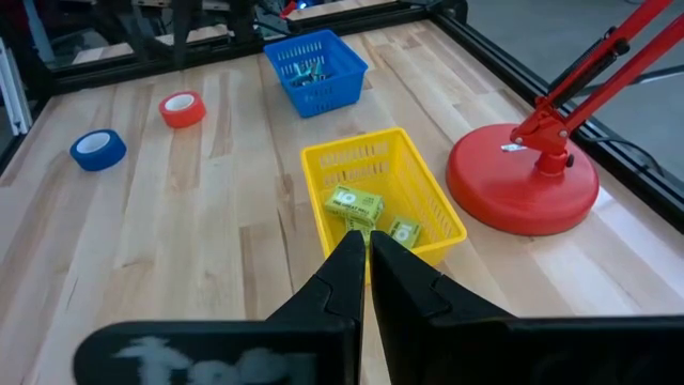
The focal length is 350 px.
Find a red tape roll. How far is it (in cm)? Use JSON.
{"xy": [182, 107], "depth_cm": 50.1}
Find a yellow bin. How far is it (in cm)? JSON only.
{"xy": [371, 162], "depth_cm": 37.8}
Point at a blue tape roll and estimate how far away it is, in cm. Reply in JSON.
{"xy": [98, 149], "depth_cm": 43.9}
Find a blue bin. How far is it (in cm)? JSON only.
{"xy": [319, 96], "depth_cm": 46.5}
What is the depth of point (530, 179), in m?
0.338
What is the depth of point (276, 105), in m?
0.515
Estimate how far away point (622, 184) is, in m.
0.357
